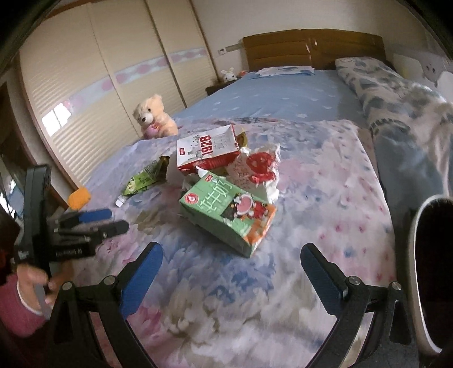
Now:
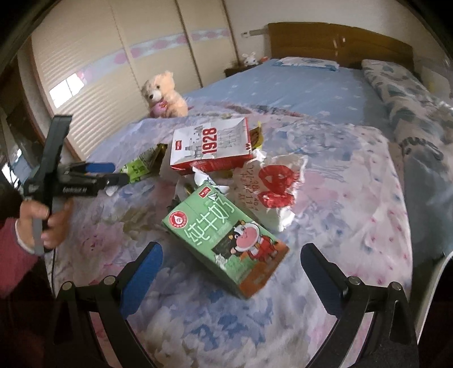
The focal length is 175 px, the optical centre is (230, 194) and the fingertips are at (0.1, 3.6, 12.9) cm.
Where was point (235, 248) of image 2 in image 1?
[236, 213]
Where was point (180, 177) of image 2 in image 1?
[185, 177]
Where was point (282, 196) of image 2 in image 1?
[265, 174]
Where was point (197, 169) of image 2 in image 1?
[199, 167]
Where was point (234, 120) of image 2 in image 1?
[223, 127]
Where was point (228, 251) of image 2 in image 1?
[231, 215]
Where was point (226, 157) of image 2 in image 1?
[221, 155]
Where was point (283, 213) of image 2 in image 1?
[270, 190]
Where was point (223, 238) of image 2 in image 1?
[227, 207]
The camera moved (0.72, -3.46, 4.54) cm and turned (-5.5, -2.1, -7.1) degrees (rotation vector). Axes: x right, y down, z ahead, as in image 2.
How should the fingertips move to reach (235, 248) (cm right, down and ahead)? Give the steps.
Same point in image 1: (236, 213)
Lens distortion: small
Corrected for the turn = (236, 213) rotated by (5.5, 2.1, 7.1) degrees = (241, 197)
Disparity in y = 197 - 248 = -51 px
Pixels from centre = 197 - 194 = 3 px
Depth = (focal length * move down - pixels from centre * move ahead) / disparity = (175 * (-3.46) - 3 * 4.54) / (-51) = (-605.5 - 13.62) / (-51) = -619.12 / (-51) = 12.1 cm
Right of the camera = (x - centre x) * depth / focal length = (235 - 230) * 12.1 / 175 = 0.3 cm
Down from the camera = (y - centre y) * depth / focal length = (248 - 194) * 12.1 / 175 = 3.7 cm
From the fingertips = (right, down, depth) - fingertips = (0.3, 3.7, 12.1) - (0.1, 3.6, 12.9) = (0.2, 0.1, -0.8) cm
Between the fingers? yes
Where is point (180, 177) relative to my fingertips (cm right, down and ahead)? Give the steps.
Same point in image 1: (185, 177)
Lens distortion: small
Corrected for the turn = (185, 177) rotated by (5.5, 2.1, 7.1) degrees = (195, 155)
Disparity in y = 155 - 177 = -22 px
Pixels from centre = 155 - 194 = -39 px
Depth = (focal length * move down - pixels from centre * move ahead) / disparity = (175 * (-3.46) - (-39) * 4.54) / (-22) = (-605.5 - (-177.06)) / (-22) = -428.44 / (-22) = 19.5 cm
Right of the camera: about -5.7 cm
Down from the camera: about -2.0 cm
From the fingertips = (right, down, depth) - fingertips = (-5.7, -2.0, 19.5) - (0.1, 3.6, 12.9) = (-5.8, -5.6, 6.6) cm
Between the fingers? no
